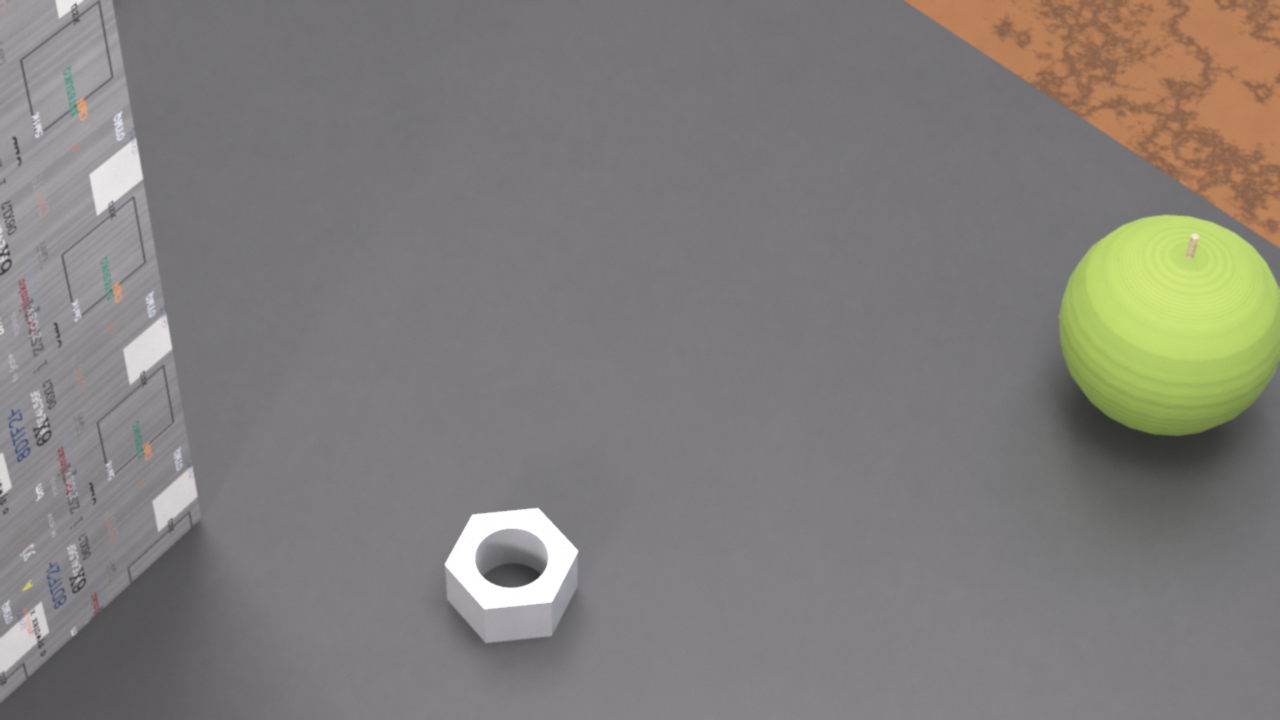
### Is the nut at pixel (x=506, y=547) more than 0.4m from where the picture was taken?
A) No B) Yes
B

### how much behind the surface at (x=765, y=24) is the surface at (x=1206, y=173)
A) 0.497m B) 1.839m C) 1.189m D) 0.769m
C

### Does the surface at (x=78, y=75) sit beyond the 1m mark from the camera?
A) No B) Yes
A

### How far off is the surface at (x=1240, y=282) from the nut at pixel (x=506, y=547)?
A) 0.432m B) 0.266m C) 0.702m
B

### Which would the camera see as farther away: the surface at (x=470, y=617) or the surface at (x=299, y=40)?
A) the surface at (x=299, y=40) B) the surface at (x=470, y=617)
A

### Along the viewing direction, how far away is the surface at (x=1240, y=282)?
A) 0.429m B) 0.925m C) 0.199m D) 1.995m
B

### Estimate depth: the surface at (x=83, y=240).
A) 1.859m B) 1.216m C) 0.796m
C

